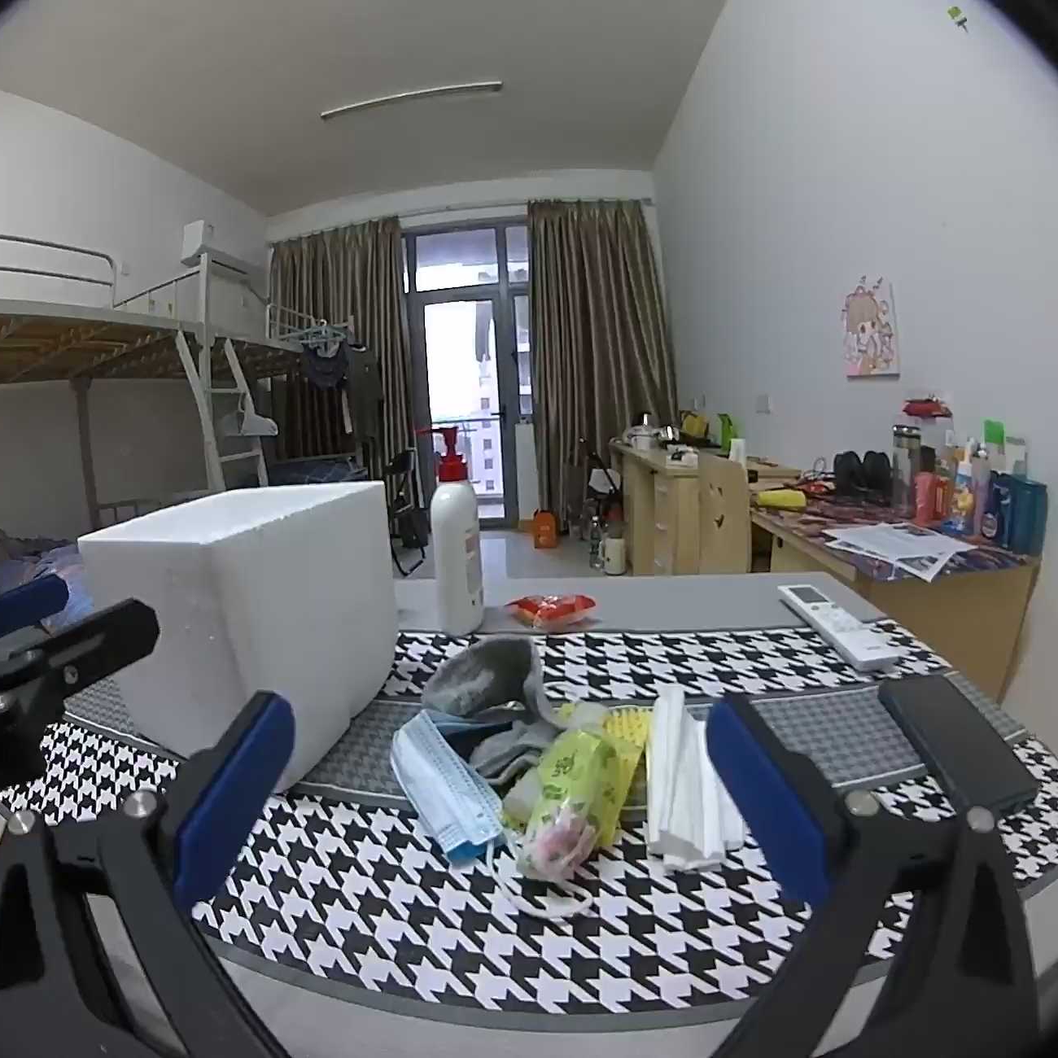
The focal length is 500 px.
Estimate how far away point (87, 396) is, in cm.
194.4
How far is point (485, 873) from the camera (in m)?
0.208
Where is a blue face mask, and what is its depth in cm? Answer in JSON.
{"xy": [455, 802], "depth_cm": 23.8}
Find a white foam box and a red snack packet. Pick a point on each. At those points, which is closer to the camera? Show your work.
White foam box: at (269, 589), depth ~ 24.6 cm
Red snack packet: at (540, 611), depth ~ 48.3 cm
Comparison: 24.6 < 48.3
Answer: white foam box
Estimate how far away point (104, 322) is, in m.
1.204
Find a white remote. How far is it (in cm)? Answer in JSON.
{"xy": [866, 648], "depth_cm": 34.4}
